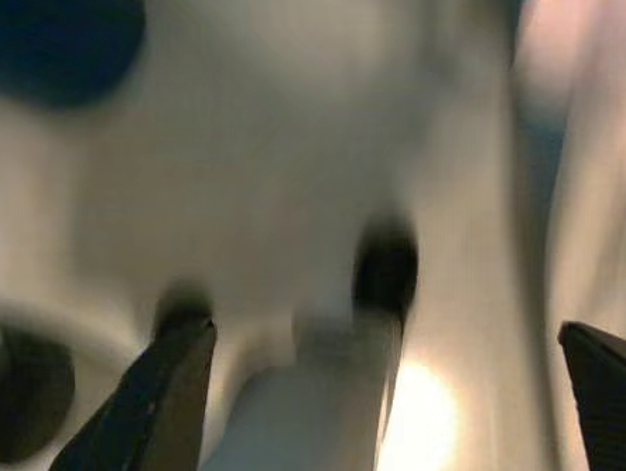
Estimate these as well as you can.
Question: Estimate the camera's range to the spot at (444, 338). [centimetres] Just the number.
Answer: 60.0

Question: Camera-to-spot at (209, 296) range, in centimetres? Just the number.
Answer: 64.7

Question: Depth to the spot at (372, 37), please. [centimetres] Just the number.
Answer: 63.8

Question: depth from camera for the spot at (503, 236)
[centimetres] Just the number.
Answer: 59.6

